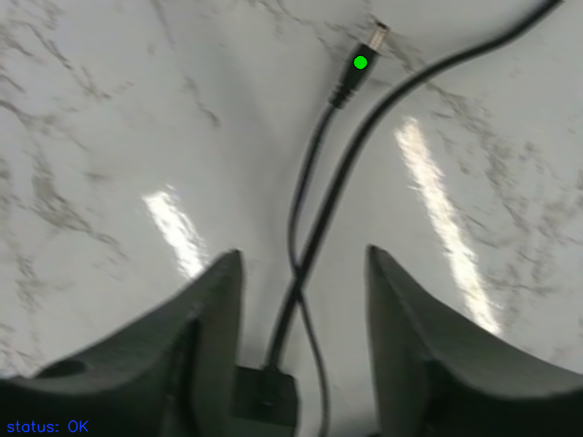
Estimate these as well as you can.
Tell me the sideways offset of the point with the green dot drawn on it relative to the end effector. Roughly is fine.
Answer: Right 0.02 m
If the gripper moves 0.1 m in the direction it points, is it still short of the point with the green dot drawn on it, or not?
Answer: No
